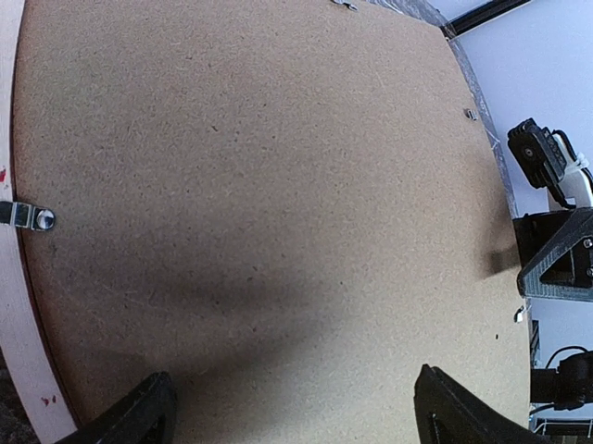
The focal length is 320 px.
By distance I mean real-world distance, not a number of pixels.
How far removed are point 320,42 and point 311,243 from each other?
5.02 inches

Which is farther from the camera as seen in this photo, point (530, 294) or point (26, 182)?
point (530, 294)

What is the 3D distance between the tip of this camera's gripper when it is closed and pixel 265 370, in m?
0.03

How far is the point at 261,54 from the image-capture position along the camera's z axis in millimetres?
153

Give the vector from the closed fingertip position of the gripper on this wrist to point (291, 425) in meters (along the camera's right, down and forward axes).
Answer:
(-0.001, 0.035, 0.028)

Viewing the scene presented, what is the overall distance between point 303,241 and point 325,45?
0.415ft

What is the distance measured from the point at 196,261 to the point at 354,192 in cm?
9.2

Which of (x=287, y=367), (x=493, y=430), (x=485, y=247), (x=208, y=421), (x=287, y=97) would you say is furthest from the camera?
(x=485, y=247)

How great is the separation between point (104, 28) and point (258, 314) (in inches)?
5.79

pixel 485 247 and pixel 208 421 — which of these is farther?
pixel 485 247

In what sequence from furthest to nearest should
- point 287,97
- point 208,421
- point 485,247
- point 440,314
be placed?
point 485,247 > point 440,314 > point 287,97 > point 208,421

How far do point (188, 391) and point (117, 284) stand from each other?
0.05 m

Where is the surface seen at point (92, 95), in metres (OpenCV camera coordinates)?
(-0.080, -0.052, 0.105)

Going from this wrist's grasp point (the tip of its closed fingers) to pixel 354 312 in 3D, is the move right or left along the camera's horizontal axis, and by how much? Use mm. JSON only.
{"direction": "right", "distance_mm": 31}

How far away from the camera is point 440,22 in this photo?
0.49 meters

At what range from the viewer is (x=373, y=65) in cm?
19.9

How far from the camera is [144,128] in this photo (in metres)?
0.12

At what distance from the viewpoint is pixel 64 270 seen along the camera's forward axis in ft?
0.30

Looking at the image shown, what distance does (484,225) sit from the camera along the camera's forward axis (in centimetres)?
21.6

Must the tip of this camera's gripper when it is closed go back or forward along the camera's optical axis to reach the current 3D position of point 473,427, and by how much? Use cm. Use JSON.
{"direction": "back", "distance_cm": 3.7}

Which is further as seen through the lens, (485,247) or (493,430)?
(485,247)

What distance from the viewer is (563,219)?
187 mm

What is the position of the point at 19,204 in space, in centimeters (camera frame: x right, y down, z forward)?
(-9.1, -0.6, 8.1)

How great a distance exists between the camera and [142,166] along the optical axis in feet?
0.37

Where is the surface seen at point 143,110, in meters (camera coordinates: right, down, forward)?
(-0.060, -0.046, 0.116)

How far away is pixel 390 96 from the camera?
202mm

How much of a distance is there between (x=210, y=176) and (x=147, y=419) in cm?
9.4
